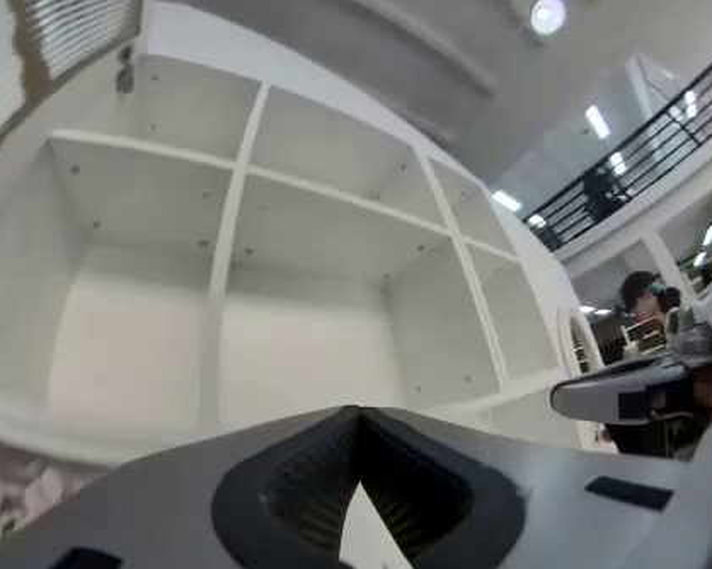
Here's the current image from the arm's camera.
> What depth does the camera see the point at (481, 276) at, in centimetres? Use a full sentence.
The camera sees the point at (481, 276) at a depth of 66.7 cm.
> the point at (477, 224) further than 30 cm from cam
Yes.
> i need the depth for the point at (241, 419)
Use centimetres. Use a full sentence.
Seen from the camera, the point at (241, 419) lies at a depth of 37.8 cm.
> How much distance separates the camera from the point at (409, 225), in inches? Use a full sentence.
In this image, the depth of the point at (409, 225) is roughly 17.5 in.
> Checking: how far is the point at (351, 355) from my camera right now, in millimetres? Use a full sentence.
The point at (351, 355) lies at roughly 533 mm from the camera.
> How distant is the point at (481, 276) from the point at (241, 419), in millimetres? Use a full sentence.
Between the point at (241, 419) and the point at (481, 276), the distance is 656 mm.
